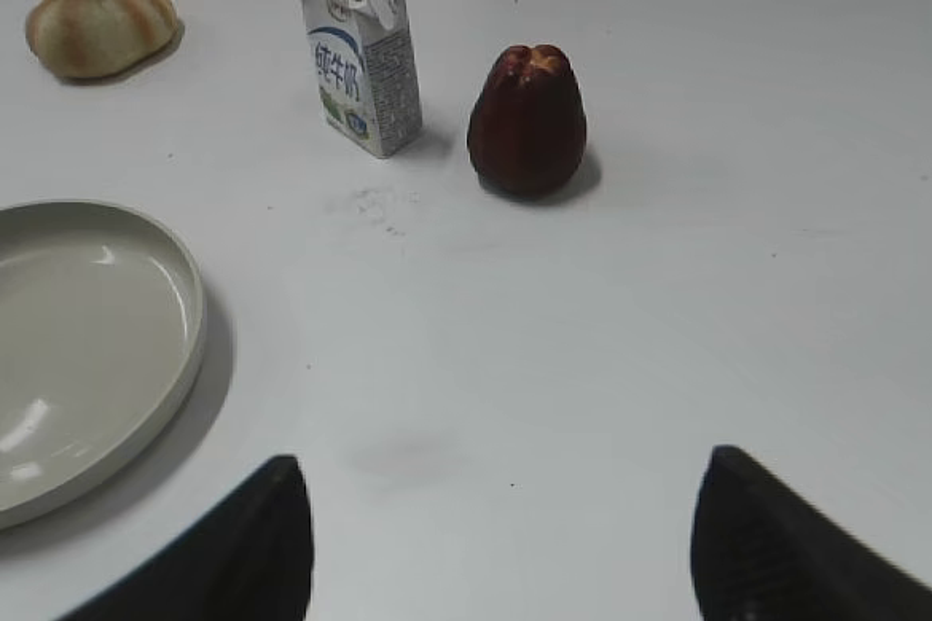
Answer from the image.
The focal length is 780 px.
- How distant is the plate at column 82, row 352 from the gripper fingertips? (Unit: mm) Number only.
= 383
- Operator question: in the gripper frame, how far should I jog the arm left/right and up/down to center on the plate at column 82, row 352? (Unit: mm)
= 223 left / 102 down
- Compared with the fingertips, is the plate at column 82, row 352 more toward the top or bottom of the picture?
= top
